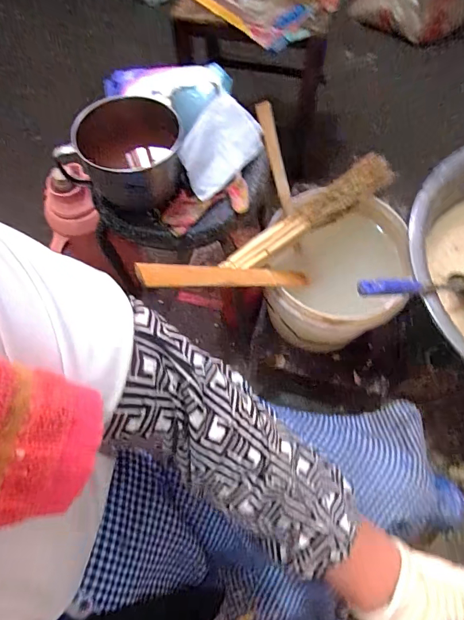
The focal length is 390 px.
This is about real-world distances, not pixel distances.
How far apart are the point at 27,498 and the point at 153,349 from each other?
10.7 cm

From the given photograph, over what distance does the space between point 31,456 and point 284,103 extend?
1.304 meters

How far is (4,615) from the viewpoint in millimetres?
182

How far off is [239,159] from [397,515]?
0.515 metres

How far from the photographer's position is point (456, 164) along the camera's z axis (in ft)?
2.357

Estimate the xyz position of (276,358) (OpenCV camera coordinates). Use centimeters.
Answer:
(9.6, 10.3, 83.8)

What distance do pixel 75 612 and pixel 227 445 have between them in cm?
16.7

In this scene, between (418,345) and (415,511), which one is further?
(418,345)

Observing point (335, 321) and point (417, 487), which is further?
point (335, 321)

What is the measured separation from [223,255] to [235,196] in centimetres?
9.4

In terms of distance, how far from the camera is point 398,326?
2.518 feet

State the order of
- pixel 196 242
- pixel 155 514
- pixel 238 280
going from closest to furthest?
pixel 155 514 < pixel 238 280 < pixel 196 242

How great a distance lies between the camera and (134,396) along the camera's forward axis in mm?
234

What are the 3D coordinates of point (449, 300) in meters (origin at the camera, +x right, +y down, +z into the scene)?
(0.387, -0.017, 0.693)

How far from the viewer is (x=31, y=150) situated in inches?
27.43

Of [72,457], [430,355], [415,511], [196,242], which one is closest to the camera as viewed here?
[72,457]

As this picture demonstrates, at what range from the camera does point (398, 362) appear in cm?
78.2

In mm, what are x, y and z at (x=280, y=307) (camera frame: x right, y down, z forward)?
(84, -3, 673)

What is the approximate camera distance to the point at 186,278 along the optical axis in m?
0.476

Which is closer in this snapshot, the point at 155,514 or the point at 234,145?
the point at 155,514

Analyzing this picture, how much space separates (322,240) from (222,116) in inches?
10.03

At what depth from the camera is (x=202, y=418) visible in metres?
0.263

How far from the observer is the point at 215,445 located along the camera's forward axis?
26.8cm
